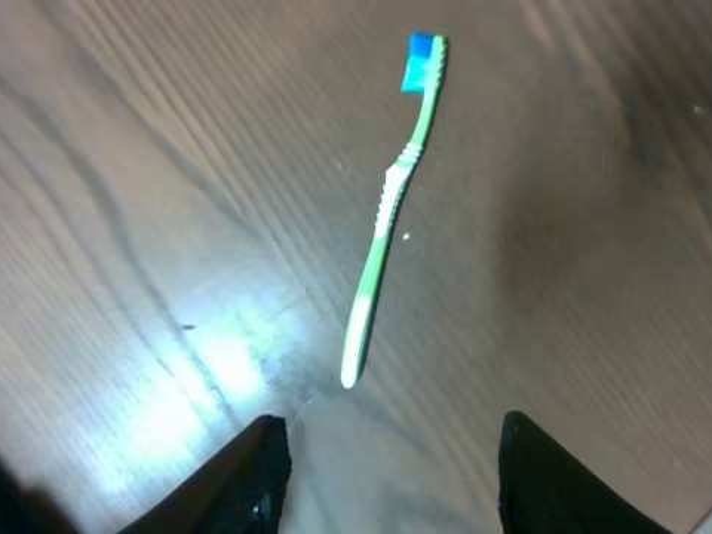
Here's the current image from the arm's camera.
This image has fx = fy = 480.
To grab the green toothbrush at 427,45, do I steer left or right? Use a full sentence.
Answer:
Relative to my fingers, the green toothbrush at 427,45 is on my right.
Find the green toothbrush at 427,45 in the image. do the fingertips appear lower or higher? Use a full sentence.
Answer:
In the image, the fingertips appear lower than the green toothbrush at 427,45.
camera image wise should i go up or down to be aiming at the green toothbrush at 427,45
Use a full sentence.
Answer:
From the wrist cam's viewpoint, getting the tool on the green toothbrush at 427,45 means going up.
